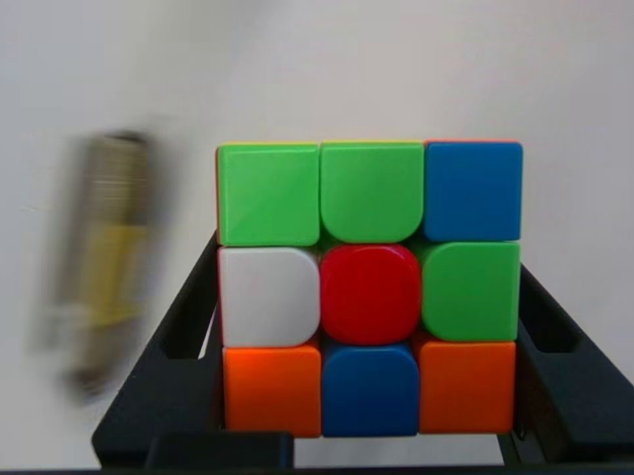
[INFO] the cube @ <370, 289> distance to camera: 80 millimeters
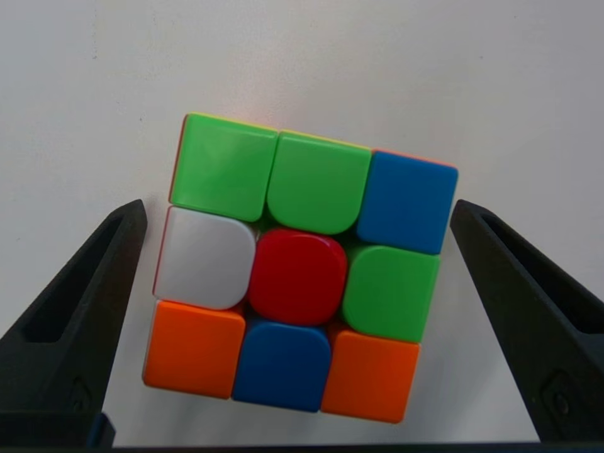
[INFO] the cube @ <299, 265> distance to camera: 81 millimeters
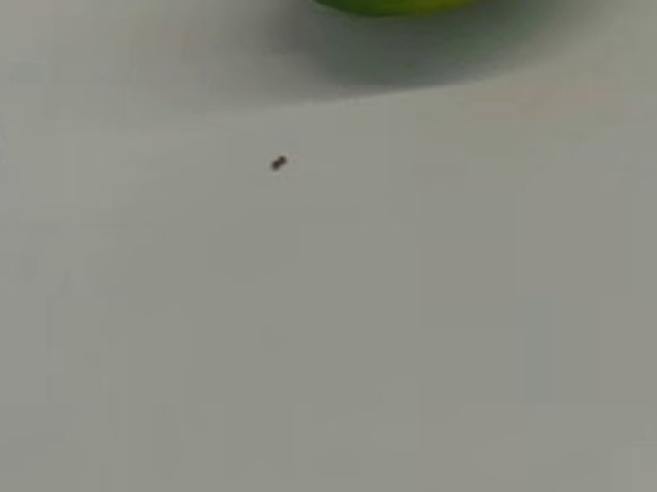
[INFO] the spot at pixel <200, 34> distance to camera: 266 millimeters
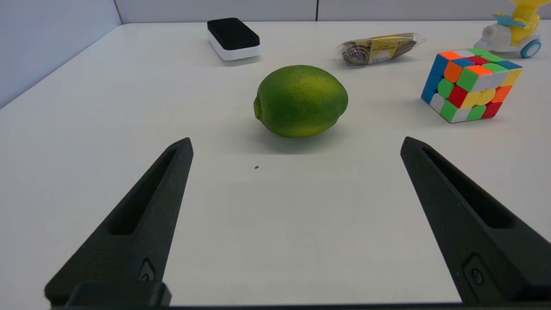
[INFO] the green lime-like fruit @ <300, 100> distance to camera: 236 millimeters
